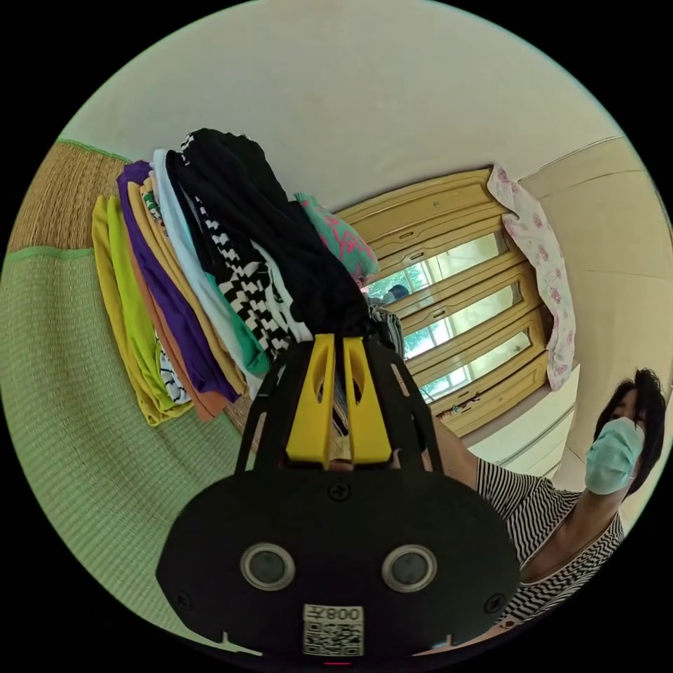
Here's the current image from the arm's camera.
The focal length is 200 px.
Let me check the distance from the surface at (461, 298) to the surface at (207, 451). [inches]
Approx. 59.2 in.

what depth is the surface at (461, 298) at
[inches]
Approx. 47.1 in.

Is it the surface at (455, 289) or the surface at (207, 451) that's closer to the camera?
The surface at (207, 451).

Does the gap between the lens and the surface at (442, 237) exceed 95 in? (yes/no)
No.

I want to know how far the surface at (248, 287) is from the camera. [inches]
Approx. 6.8 in.

Depth to the surface at (470, 404), please. [inches]
Approx. 54.0 in.

Can you tell how far the surface at (184, 405) is from the camera in inches?
Approx. 9.3 in.

